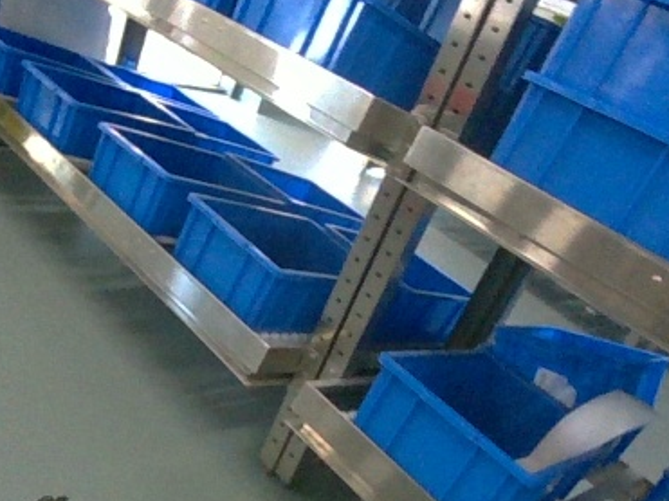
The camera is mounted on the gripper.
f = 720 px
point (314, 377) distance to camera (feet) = 5
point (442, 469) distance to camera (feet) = 4
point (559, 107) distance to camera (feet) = 4
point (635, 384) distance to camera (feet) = 6
